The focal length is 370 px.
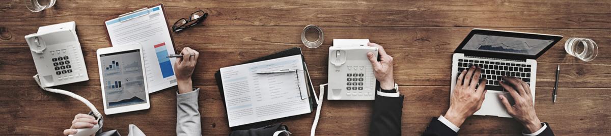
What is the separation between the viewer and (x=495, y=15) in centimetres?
171

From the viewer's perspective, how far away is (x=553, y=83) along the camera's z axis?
1732 millimetres

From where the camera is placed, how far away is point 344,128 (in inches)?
68.6

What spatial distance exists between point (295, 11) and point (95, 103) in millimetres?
1036

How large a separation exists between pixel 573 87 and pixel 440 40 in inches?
26.6

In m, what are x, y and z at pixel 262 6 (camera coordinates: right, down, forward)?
(-0.20, -0.28, 1.69)

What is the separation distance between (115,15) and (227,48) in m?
0.54

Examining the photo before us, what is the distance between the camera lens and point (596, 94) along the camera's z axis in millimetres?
1747

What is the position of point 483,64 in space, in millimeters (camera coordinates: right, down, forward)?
(813, -14, 1675)

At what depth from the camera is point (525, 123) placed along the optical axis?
5.52ft

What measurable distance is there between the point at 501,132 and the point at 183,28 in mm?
1566

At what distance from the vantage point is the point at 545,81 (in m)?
1.73

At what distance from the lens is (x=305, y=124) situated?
68.3 inches

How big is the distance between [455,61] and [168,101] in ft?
4.44

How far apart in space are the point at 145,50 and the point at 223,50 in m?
0.36

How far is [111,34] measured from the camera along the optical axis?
170 centimetres

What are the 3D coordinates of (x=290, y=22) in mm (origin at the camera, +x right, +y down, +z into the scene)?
(-69, -210, 1701)

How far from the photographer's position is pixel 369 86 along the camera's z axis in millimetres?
1679
